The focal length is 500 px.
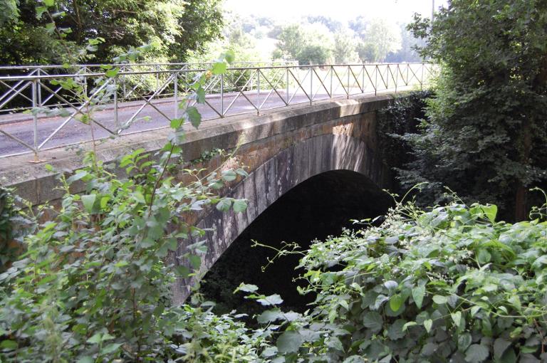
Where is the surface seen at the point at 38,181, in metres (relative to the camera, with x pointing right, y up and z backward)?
(-1.56, 0.00, -3.35)

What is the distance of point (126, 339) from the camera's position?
192cm

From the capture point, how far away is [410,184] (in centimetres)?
1065

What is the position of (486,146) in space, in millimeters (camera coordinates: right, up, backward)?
(3744, 608, -8891)

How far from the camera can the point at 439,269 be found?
2.23m

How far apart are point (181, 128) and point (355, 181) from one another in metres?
9.50

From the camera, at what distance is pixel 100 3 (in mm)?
12117

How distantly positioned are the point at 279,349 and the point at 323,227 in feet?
35.0

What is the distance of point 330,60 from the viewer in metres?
48.1

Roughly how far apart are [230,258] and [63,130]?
6.69 meters

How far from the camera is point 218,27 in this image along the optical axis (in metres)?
16.7

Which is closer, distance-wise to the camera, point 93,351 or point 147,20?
point 93,351

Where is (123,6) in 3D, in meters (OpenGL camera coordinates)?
(-3.88, 4.52, -13.06)

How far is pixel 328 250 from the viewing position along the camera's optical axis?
2645 millimetres

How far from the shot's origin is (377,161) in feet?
36.6

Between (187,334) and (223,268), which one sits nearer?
(187,334)

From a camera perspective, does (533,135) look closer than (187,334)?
No

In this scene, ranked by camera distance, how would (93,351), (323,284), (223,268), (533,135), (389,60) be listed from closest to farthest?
(93,351), (323,284), (533,135), (223,268), (389,60)

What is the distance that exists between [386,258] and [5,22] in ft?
32.6

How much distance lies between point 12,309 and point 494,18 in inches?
318

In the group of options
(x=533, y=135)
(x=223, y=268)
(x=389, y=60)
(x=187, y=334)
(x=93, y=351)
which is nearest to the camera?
(x=93, y=351)

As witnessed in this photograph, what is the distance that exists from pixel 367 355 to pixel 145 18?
13052 millimetres

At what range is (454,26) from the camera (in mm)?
8703
